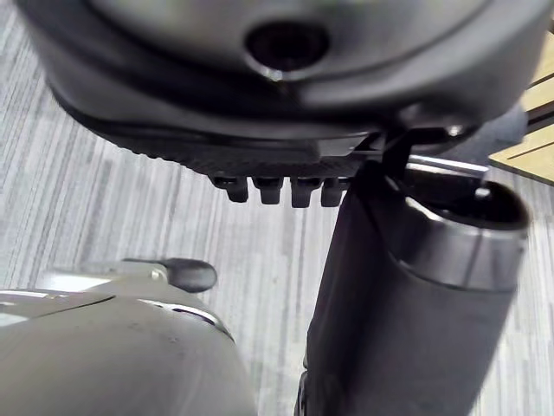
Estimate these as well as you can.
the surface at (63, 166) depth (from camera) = 509 mm
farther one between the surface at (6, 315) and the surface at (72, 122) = the surface at (72, 122)
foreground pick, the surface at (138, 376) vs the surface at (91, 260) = the surface at (138, 376)
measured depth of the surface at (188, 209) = 578 mm
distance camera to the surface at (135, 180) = 548 mm
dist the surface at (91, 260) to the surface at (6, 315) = 496 mm
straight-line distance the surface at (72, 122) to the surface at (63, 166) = 92 mm
